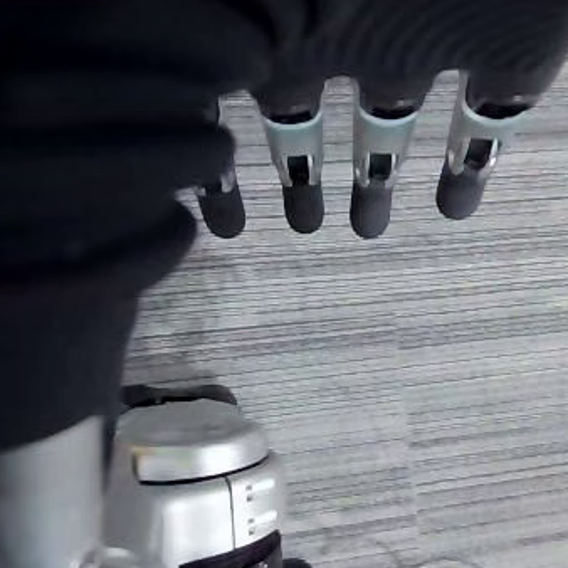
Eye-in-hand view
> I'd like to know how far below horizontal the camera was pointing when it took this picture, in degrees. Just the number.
82
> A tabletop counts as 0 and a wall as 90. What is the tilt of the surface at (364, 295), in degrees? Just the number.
0
